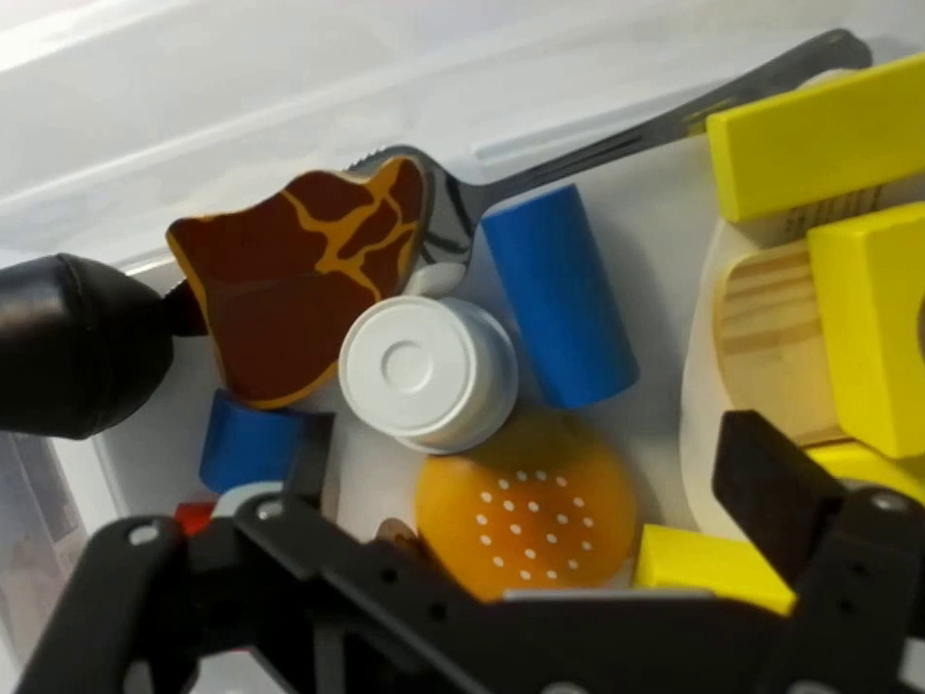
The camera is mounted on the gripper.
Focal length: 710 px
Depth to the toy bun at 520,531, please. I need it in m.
Approximately 0.217 m.

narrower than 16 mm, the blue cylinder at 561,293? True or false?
false

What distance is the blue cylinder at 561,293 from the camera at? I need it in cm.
It's 19.9 cm away.

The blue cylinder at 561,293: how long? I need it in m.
0.060 m end to end.

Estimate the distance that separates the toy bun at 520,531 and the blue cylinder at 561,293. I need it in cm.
Looks like 7.4 cm.

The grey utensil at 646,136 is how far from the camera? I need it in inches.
The camera is 8.3 in from the grey utensil at 646,136.

